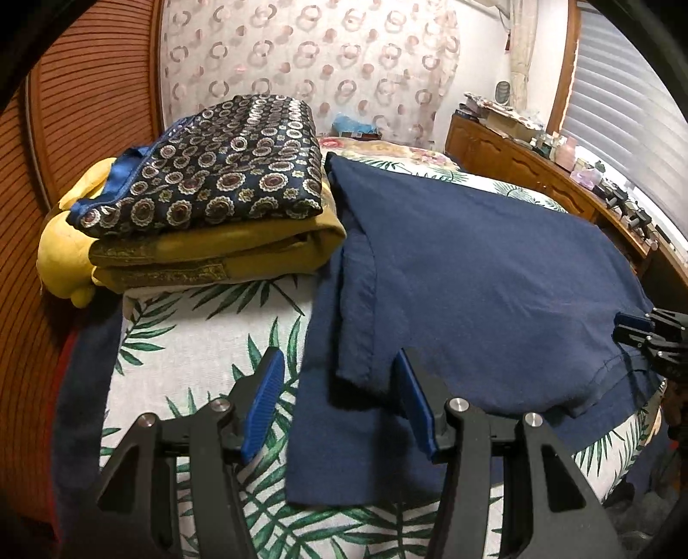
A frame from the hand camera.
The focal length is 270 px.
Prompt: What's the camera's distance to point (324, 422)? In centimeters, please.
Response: 11.4

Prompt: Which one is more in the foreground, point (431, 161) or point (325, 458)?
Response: point (325, 458)

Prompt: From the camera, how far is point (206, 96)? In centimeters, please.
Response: 137.9

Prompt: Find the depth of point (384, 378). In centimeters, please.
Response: 11.8

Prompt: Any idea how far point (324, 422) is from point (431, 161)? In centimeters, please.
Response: 144.3

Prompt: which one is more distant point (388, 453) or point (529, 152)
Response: point (529, 152)

